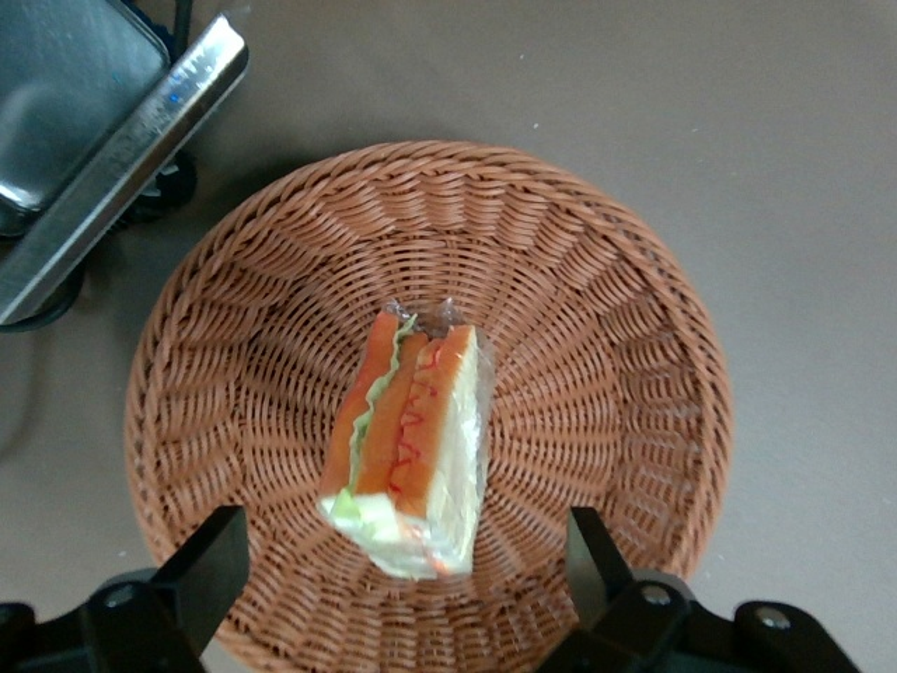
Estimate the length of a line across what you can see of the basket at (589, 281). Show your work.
True size ≈ 28.8 cm
Opposite edges: (126, 406), (730, 406)
Size in the image = 730 - 126 = 604 px
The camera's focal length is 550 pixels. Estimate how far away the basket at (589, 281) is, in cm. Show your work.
Depth = focal length · true size / size in the image = 550 · 28.8 / 604 = 26.2 cm
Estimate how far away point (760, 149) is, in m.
0.30
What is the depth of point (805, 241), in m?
0.31
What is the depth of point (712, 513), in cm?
26.9
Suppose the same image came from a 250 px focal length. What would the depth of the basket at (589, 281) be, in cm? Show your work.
Depth = focal length · true size / size in the image = 250 · 28.8 / 604 = 11.9 cm
